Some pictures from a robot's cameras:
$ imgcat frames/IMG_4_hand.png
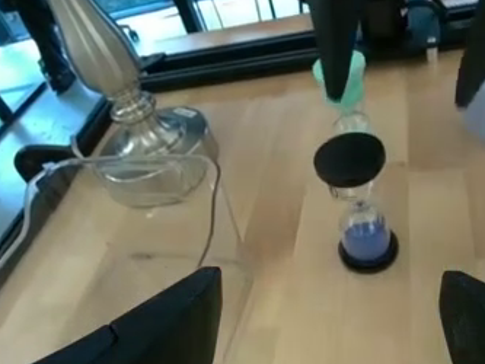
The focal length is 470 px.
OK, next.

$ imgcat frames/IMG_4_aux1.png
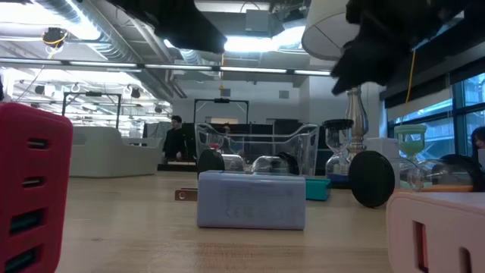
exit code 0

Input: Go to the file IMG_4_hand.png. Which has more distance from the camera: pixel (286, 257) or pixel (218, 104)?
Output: pixel (218, 104)
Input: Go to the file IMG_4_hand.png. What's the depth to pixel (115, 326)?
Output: 3.0 inches
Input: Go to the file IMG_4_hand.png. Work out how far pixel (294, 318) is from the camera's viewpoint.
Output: 13.3 inches
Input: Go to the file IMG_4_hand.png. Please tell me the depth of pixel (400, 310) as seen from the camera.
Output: 12.4 inches
